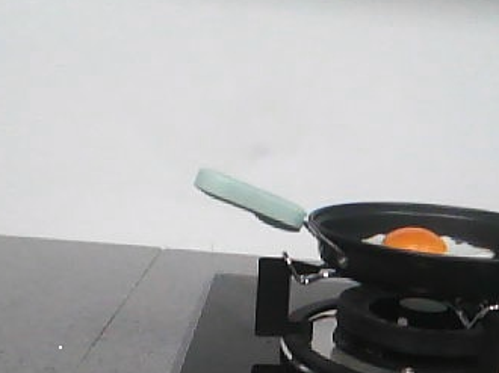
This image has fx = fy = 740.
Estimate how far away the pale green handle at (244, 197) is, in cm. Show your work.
Physical span ≈ 6.4 cm
Edges: (195, 177), (304, 223)
Apparent span = √((304 − 195)² + (223 − 177)²) = 118 px
Depth = focal length × physical span ÷ apparent span = 740 × 6.4 ÷ 118 = 40.1 cm
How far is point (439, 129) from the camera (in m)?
0.711
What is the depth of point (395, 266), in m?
0.391
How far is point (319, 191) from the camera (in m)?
0.728
